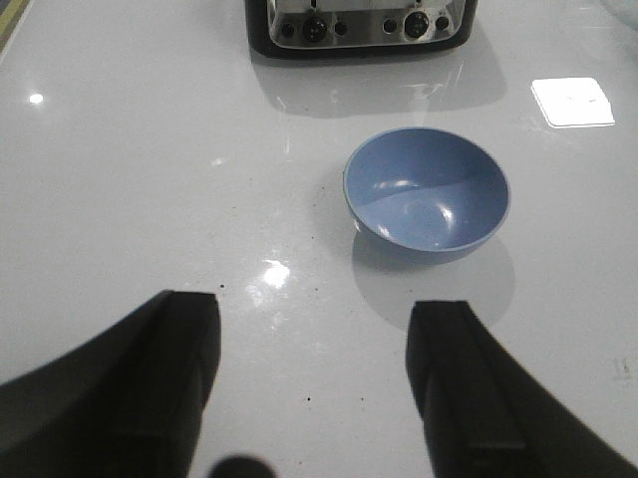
Input: For this image, determine the depth of the blue bowl.
1) 456 millimeters
2) 878 millimeters
Output: 1
Input: Before I do anything, I need to know how wide the blue bowl is.
1) 223 millimeters
2) 131 millimeters
Output: 2
